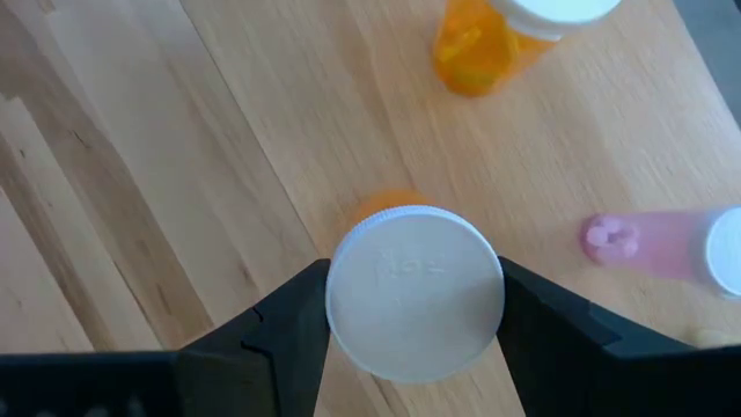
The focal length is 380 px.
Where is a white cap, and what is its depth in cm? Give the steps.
Pixel: (415, 279)
Edges: (327, 294), (503, 294)
Apparent span = 503 - 327 = 176 px
Real span ~ 4.2 cm
Depth = focal length * real span / apparent span = 380 * 4.2 / 176 = 9.1 cm
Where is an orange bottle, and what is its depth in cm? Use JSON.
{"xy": [498, 33], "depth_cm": 10.9}
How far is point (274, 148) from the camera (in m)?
0.157
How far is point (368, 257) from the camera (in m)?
0.087
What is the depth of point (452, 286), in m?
0.088
